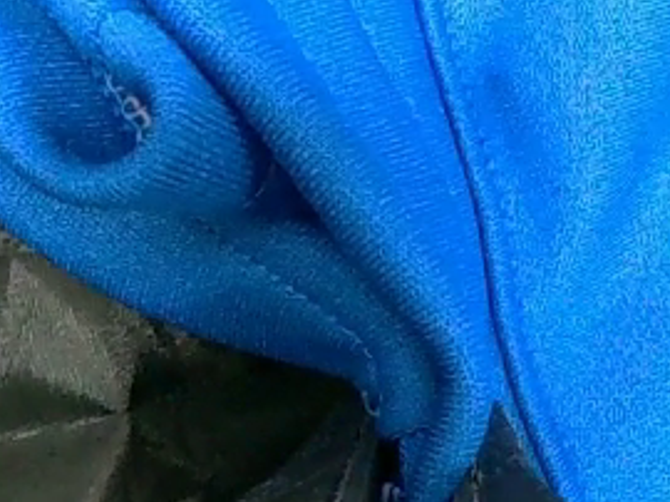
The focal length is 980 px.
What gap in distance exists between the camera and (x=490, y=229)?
0.499ft

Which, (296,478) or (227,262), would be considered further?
(227,262)

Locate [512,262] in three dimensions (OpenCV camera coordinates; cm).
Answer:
(2.8, 0.2, 15.3)

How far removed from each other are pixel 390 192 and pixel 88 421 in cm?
8.9

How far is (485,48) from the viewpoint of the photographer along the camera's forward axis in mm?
161

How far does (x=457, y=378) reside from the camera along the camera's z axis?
121 mm

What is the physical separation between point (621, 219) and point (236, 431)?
82 mm

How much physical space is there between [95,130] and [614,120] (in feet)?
0.28

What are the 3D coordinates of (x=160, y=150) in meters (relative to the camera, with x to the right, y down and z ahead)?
(-0.021, -0.012, 0.122)

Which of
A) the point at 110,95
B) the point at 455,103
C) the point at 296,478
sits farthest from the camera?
the point at 455,103

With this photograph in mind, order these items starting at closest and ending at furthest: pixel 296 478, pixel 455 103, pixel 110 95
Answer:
pixel 296 478, pixel 110 95, pixel 455 103

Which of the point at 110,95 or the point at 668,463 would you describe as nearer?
the point at 110,95

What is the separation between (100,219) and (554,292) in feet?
0.23

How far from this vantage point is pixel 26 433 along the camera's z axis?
184 mm

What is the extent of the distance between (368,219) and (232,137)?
0.02 meters

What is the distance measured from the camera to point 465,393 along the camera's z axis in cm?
12.0

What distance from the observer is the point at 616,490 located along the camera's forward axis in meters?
0.15

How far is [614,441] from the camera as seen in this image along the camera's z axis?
156 millimetres

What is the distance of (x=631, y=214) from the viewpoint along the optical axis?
0.541 feet

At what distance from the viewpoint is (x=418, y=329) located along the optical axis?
12.3 cm

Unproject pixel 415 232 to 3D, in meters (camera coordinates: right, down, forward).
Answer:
(0.011, -0.002, 0.125)

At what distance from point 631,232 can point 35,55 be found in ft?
0.32
